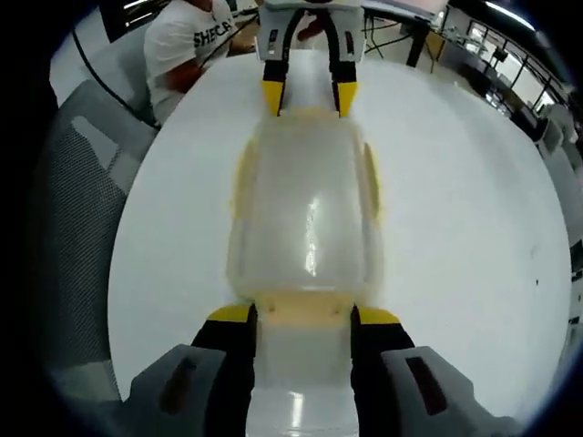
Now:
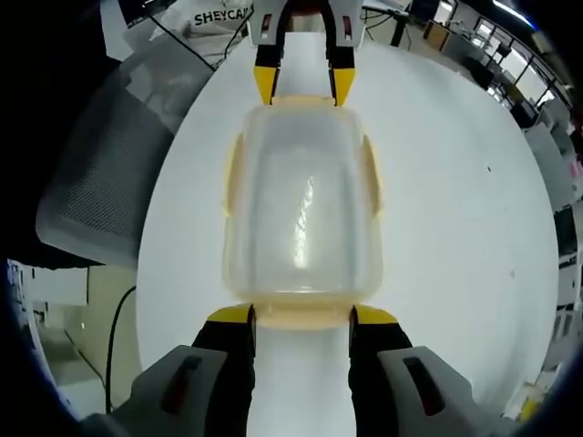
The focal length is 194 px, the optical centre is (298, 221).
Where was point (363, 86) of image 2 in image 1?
[412, 179]
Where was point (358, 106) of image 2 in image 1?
[407, 252]
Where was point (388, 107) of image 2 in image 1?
[452, 237]
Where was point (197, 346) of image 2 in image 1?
on the gripper
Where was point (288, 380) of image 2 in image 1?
out of view
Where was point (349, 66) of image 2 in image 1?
moved
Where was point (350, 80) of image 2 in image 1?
moved
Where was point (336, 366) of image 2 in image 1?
out of view
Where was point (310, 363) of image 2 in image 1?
out of view
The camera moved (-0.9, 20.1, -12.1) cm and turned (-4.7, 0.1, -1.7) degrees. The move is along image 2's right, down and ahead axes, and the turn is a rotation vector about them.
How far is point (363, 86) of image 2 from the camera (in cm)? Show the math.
Same point in image 1: (412, 179)
Lens distortion: too large to triangulate
Depth ≈ 27.8 cm
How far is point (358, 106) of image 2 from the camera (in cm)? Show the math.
Same point in image 1: (407, 252)
Lens distortion: too large to triangulate
Depth ≈ 25.9 cm
